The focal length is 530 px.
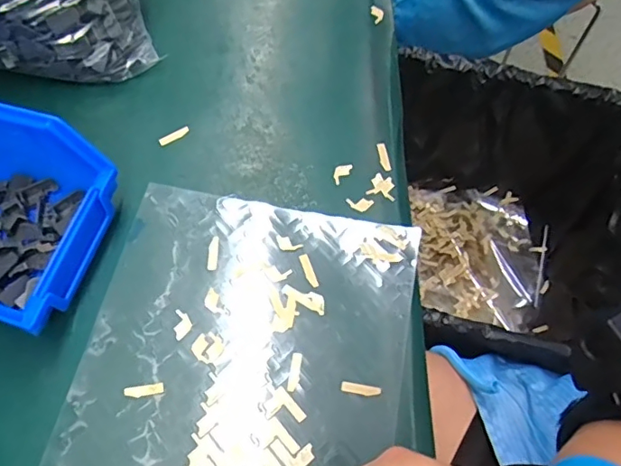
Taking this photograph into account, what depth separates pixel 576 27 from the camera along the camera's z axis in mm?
1449

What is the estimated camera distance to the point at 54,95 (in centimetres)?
38.6

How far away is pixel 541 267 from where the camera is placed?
2.326 ft

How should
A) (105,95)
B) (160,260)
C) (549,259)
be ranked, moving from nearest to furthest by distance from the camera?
(160,260) → (105,95) → (549,259)

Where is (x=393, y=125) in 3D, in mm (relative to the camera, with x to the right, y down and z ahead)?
(58, -75, 375)

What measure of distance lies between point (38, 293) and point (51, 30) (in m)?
0.181

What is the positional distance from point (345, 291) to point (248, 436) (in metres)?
0.099

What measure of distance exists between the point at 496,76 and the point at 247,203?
0.377m

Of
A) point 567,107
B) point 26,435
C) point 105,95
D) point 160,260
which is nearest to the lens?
point 26,435

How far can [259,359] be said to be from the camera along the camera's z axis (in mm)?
307

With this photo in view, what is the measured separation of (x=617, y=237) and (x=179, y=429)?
45.3cm

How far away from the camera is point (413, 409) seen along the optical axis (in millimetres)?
296

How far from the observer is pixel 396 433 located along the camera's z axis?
0.290m

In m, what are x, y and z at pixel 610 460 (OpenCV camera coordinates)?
(0.109, 0.082, 0.195)

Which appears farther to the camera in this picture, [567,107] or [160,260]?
[567,107]

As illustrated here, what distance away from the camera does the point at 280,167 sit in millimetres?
364

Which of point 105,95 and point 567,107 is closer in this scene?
point 105,95

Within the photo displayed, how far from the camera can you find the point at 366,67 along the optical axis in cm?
40.4

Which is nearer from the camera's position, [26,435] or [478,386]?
[26,435]

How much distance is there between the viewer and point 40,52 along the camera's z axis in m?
0.358

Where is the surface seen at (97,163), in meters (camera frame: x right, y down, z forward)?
(-0.124, -0.041, 0.309)

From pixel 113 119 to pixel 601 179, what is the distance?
19.78 inches

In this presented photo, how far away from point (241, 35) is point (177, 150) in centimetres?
11.7
